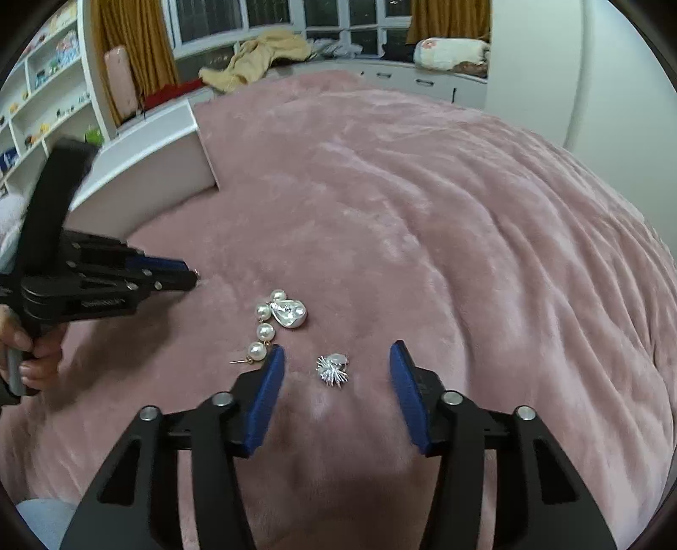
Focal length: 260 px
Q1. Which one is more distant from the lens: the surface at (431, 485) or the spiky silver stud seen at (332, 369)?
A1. The more distant is the spiky silver stud seen at (332, 369).

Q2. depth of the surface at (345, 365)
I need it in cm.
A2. It's 14 cm away.

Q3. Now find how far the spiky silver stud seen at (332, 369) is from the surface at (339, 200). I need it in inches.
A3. I get 6 in.

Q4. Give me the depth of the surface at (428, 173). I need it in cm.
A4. About 26 cm from the camera.

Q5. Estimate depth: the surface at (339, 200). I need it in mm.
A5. Its depth is about 243 mm.

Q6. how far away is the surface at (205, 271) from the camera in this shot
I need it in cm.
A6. Around 20 cm.

